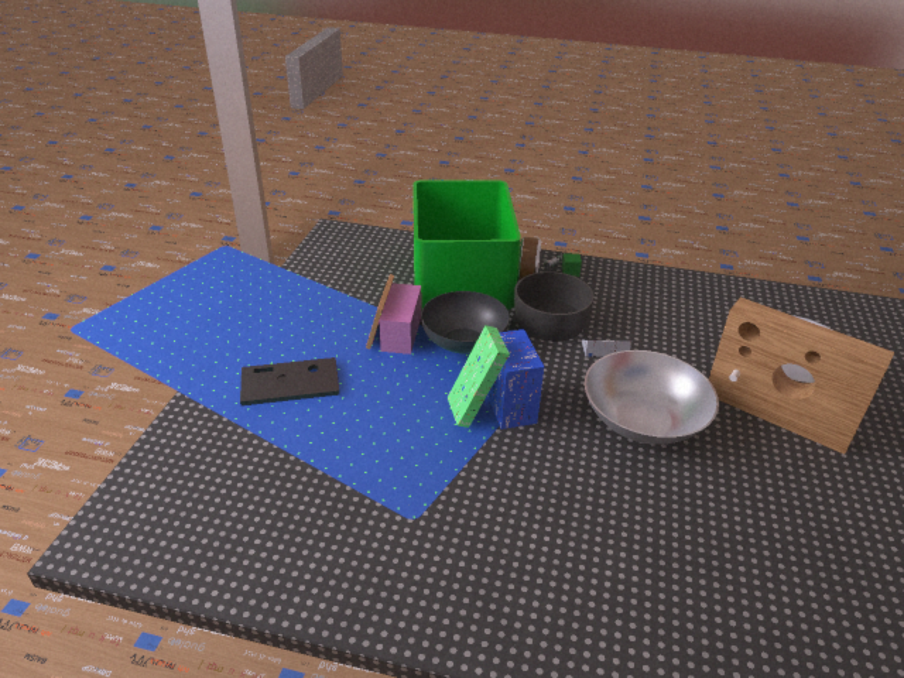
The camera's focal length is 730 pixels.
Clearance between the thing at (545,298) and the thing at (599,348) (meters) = 0.01
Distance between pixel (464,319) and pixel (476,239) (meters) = 0.27
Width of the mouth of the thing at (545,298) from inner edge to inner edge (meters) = 0.12
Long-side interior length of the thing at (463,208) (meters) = 0.22
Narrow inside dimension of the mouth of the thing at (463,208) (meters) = 0.16
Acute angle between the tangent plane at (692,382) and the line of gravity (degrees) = 29
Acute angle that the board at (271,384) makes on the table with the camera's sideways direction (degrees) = 11
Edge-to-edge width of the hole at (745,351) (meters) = 0.02
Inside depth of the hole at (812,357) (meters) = 0.02
